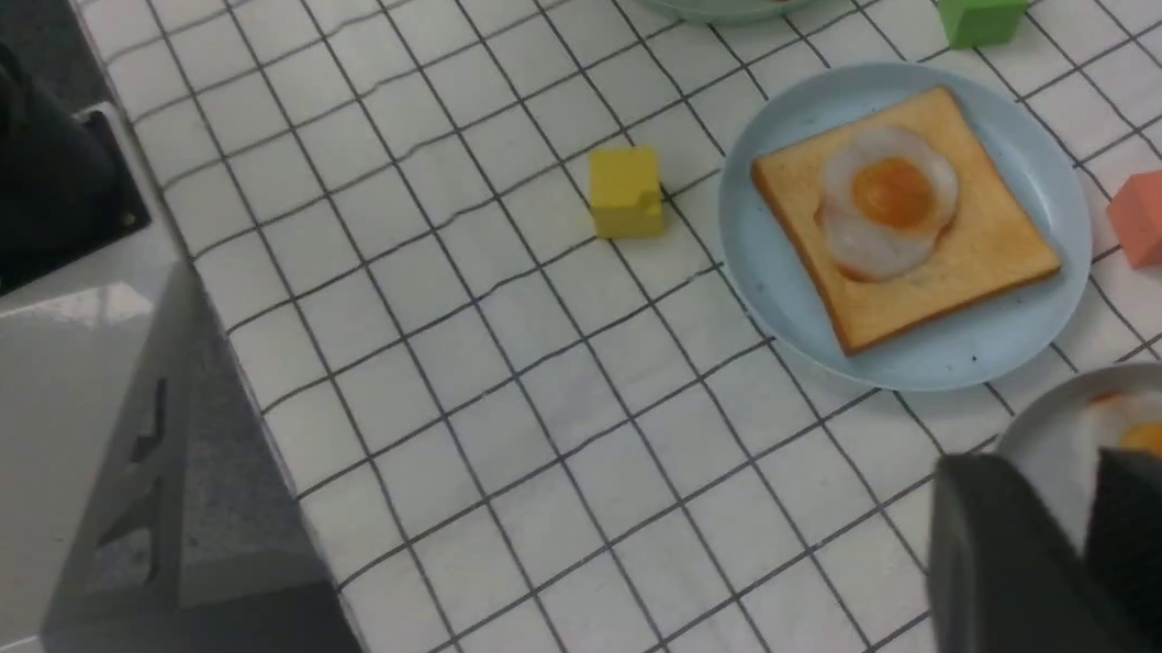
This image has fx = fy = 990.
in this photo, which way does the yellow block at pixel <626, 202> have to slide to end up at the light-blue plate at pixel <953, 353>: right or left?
right

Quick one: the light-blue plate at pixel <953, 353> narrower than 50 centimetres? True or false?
true

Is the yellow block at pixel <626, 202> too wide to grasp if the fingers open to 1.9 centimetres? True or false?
true

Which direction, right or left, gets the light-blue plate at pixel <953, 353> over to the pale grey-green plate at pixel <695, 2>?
left

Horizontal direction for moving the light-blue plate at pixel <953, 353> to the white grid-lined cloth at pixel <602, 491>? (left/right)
left

